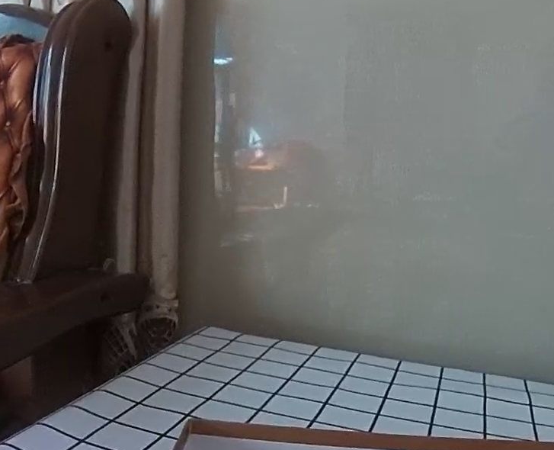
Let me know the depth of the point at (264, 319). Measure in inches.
about 27.8 inches
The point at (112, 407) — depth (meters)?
about 0.441 meters
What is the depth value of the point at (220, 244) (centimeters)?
about 72.3 centimeters
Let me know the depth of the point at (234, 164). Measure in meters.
about 0.710 meters
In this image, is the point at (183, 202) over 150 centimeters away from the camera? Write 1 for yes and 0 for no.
0
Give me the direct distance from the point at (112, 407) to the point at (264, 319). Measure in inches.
about 11.6 inches
